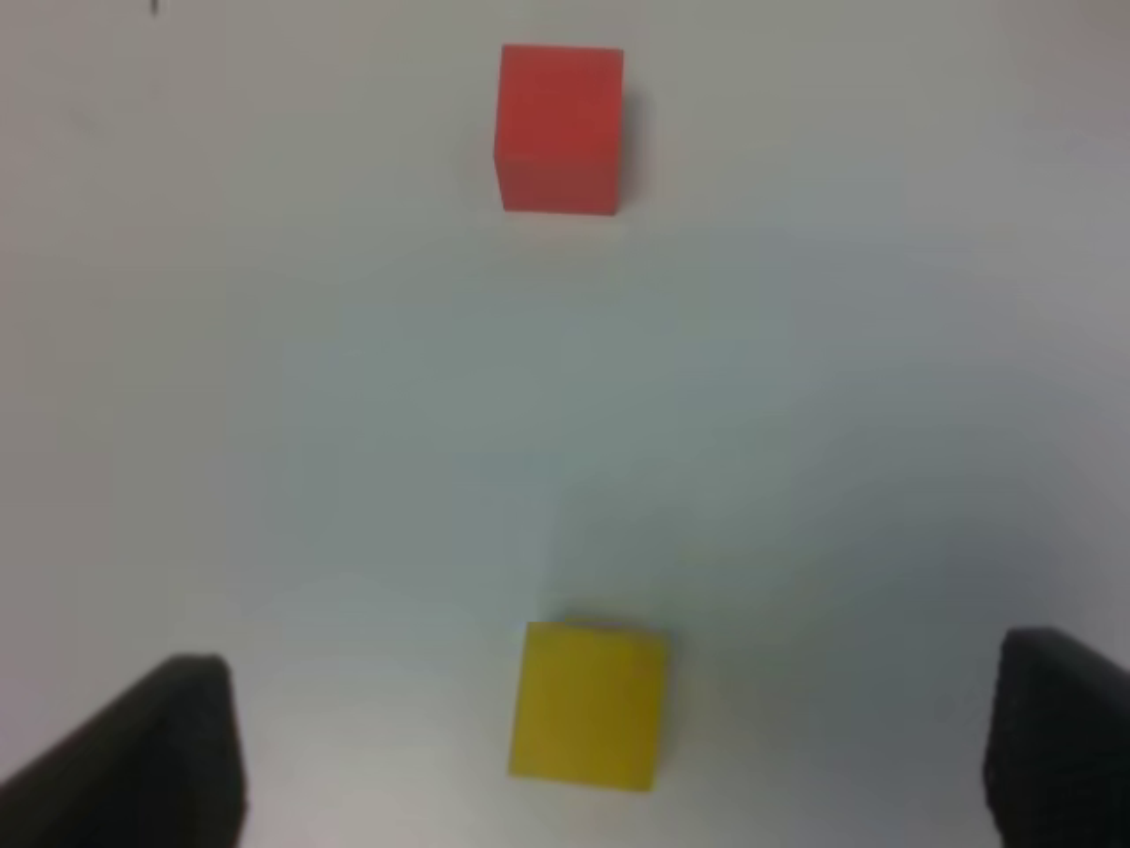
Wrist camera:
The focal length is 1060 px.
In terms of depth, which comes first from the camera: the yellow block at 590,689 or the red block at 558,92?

yellow block

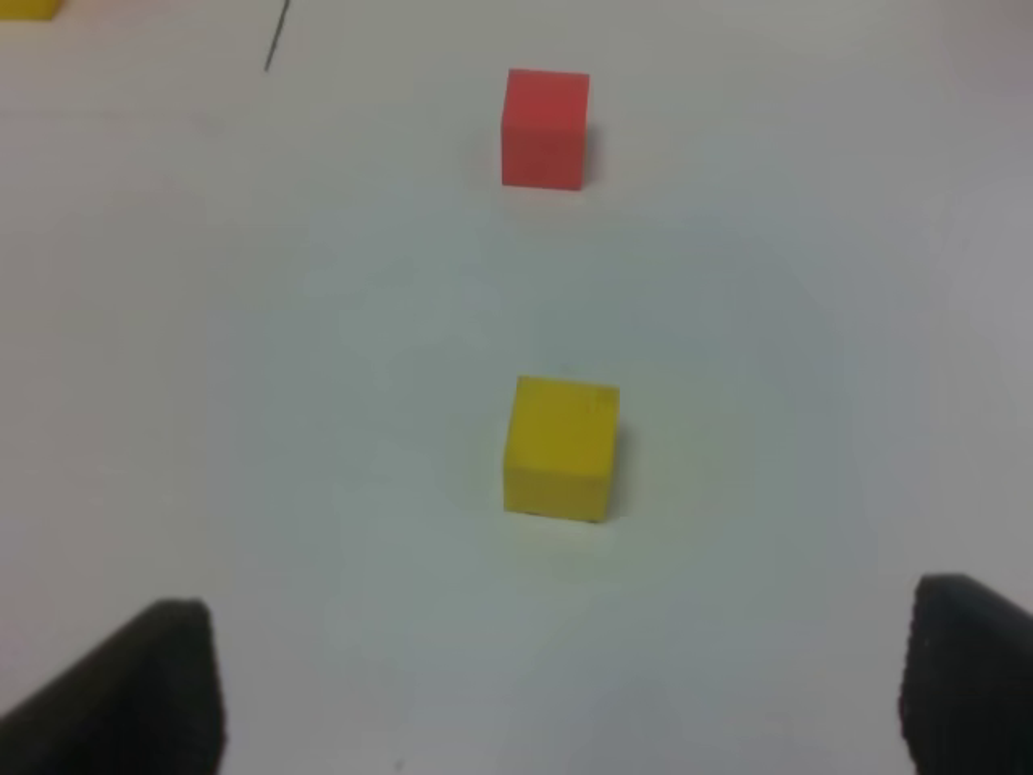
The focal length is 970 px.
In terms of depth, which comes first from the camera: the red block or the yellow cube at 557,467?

yellow cube

